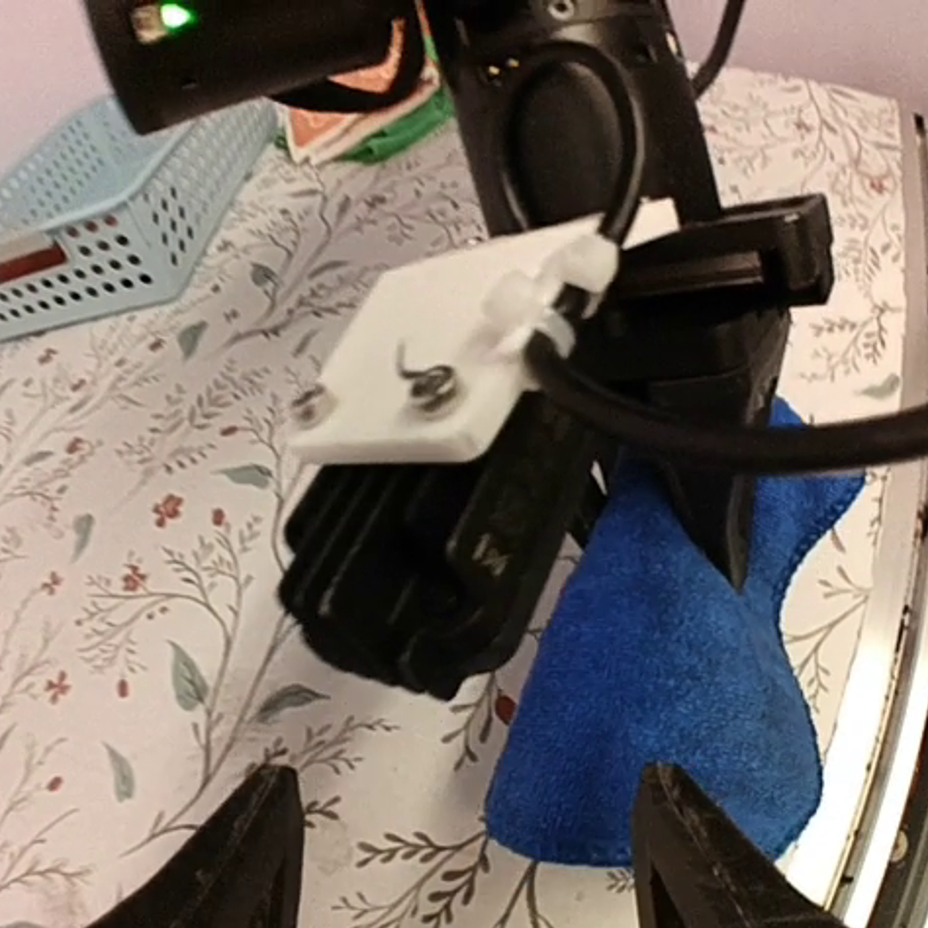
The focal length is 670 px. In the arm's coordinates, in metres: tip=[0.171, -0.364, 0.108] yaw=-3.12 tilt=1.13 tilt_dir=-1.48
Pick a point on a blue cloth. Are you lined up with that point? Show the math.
Blue cloth: at (660, 664)
Spot straight below the gripper: (498, 831)
Gap right in the image ≈ 0.036 m
Gap up in the image ≈ 0.031 m
Image right, in the arm's axes = (cos(yaw), sin(yaw)) = (cos(-3.12), sin(-3.12)) = (-1.000, -0.022)
Image up, in the arm's axes = (-sin(yaw), cos(yaw)) = (0.022, -1.000)
Move = gap right × image right + gap up × image up = 0.036 × (-1.000, -0.022) + 0.031 × (0.022, -1.000) = (-0.035, -0.032) m
Goal = tip + move = (0.171, -0.364) + (-0.035, -0.032) = (0.136, -0.396) m
Length of the move = √((-0.035)² + (-0.032)²) = 0.047 m
Lined up (within 0.02 m)? 0.047 ≥ 0.02, so no
